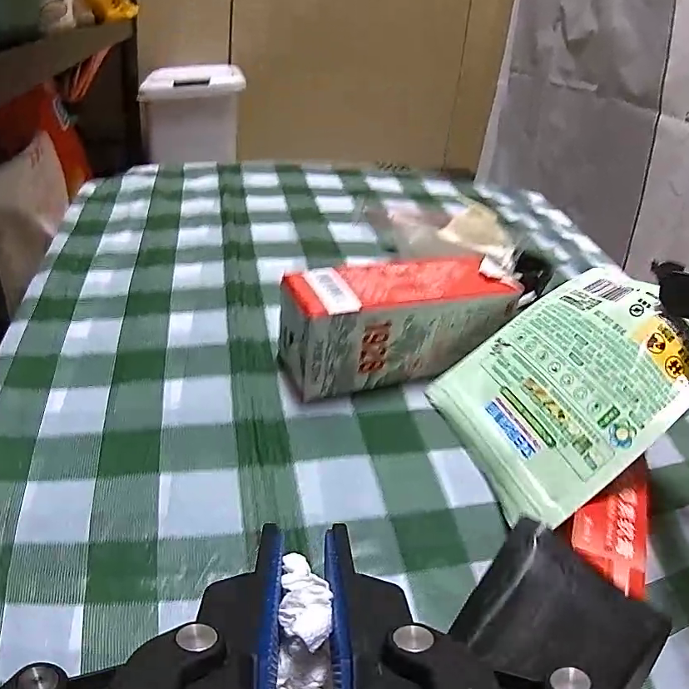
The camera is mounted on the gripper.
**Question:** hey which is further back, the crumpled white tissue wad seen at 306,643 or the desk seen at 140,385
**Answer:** The desk, I'd say.

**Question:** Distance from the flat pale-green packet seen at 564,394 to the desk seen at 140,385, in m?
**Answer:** Looks like 0.196 metres.

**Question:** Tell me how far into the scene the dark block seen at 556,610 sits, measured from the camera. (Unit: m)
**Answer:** I'd estimate 0.137 metres.

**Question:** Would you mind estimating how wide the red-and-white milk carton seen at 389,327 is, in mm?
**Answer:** That'd be about 60 millimetres.

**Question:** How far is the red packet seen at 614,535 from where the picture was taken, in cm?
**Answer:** It's 16.5 centimetres away.

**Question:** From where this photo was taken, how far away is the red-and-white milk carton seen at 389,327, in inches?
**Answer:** Approximately 8.9 inches.

